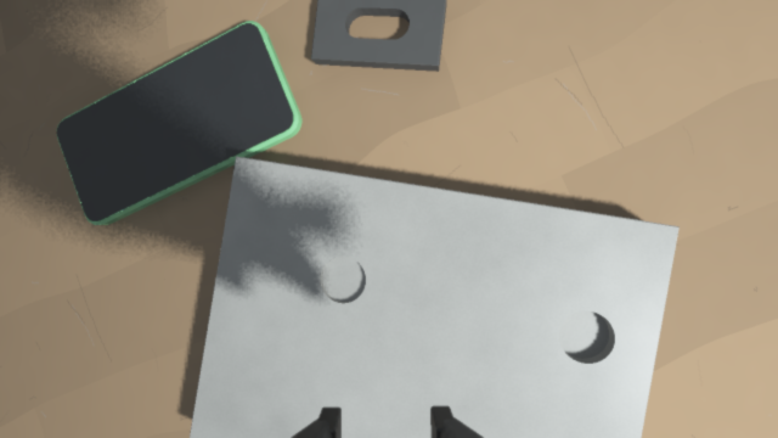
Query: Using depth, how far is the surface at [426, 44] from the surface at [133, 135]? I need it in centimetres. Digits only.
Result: 17.1
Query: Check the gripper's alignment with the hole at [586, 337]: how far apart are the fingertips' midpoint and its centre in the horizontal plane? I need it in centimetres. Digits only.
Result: 7.7
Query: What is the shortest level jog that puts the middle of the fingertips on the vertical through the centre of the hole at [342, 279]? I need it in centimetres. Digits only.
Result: 4.6
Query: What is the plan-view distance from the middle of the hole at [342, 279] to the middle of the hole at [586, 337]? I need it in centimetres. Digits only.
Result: 11.1
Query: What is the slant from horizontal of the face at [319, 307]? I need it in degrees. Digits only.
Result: 0
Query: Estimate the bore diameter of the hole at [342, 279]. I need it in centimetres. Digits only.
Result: 2.2
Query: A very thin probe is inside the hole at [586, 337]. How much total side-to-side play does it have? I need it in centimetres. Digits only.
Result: 2.3
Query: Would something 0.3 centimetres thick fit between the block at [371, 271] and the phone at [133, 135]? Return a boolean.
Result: True
